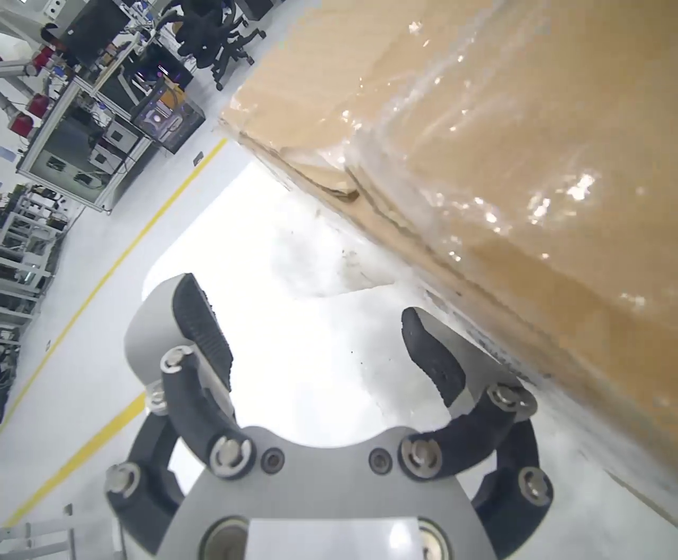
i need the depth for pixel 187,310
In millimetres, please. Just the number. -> 98
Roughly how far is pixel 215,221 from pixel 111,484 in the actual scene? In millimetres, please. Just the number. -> 415
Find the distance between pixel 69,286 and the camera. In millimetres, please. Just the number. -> 2733
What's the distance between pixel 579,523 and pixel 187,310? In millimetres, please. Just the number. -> 241
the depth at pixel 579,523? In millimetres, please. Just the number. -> 124
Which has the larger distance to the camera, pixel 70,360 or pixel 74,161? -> pixel 74,161
